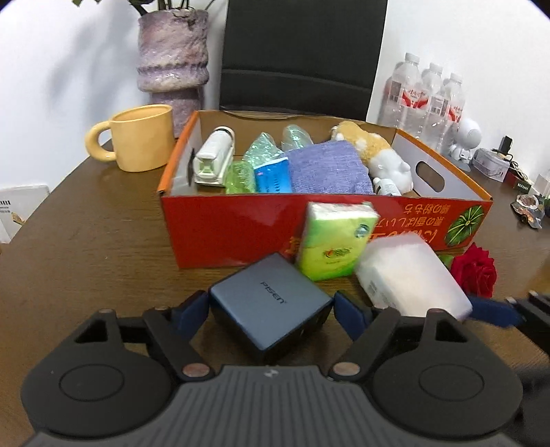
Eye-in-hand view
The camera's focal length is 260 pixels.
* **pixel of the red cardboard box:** (223, 226)
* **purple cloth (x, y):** (327, 169)
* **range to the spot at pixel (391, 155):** 31.9 centimeters.
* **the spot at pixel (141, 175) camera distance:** 30.7 centimeters.
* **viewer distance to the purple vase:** 31.7 centimeters.
